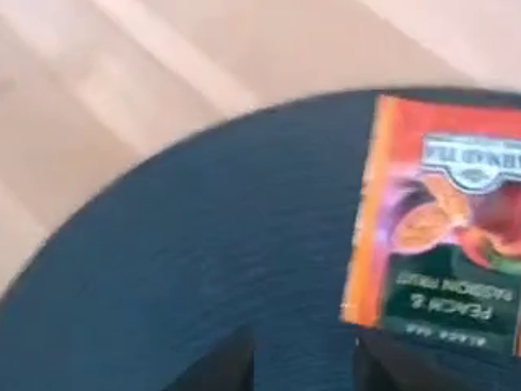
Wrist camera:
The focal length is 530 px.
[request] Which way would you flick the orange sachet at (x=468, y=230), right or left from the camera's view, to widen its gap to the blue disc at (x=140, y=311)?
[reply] Right
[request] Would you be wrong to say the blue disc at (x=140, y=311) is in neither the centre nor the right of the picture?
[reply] No
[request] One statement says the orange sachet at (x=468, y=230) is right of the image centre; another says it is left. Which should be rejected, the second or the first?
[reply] The second
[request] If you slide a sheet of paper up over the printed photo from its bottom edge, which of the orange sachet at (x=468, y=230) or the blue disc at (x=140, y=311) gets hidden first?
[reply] The blue disc
